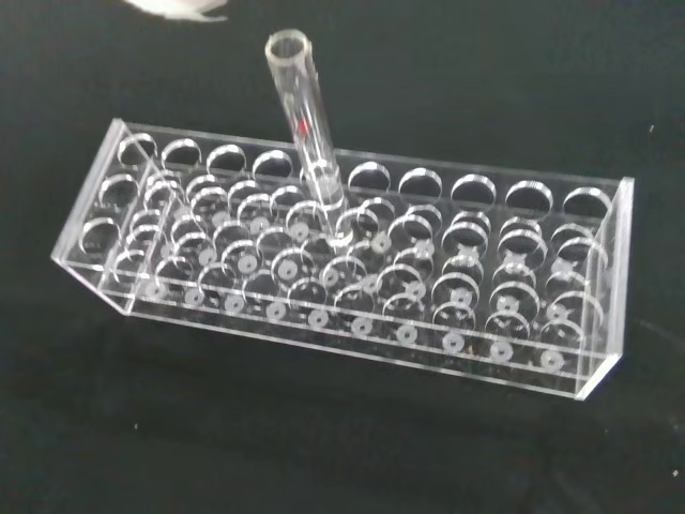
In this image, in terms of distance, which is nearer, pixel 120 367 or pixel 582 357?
pixel 582 357

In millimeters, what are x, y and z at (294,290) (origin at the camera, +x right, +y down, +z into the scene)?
(-28, 18, 353)

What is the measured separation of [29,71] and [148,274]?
0.666ft

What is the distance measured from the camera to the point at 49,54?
1.509 ft

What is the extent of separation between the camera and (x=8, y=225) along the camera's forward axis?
400mm

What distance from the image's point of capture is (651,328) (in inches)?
12.71

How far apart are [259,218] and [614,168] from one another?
19.9cm

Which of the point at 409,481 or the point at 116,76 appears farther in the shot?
the point at 116,76

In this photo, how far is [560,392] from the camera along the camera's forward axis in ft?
1.032

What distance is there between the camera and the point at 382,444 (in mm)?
315

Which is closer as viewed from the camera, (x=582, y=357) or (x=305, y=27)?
(x=582, y=357)

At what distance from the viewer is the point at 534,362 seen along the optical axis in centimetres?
32.0

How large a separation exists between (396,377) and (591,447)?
9.5 centimetres

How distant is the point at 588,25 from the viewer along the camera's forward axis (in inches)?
16.15

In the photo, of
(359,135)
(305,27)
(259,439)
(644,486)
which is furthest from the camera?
(305,27)

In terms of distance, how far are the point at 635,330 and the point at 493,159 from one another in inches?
4.77

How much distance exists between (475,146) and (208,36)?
0.659ft

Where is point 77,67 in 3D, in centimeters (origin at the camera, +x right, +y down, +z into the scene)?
(-18.3, -13.0, 45.1)

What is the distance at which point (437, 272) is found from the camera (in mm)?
347

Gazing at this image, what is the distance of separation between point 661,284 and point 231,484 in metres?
0.235

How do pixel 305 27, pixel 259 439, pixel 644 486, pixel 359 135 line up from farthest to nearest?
pixel 305 27
pixel 359 135
pixel 259 439
pixel 644 486

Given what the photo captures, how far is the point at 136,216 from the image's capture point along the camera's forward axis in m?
0.339

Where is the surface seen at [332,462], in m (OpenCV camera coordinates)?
(-0.007, 0.098, 0.315)
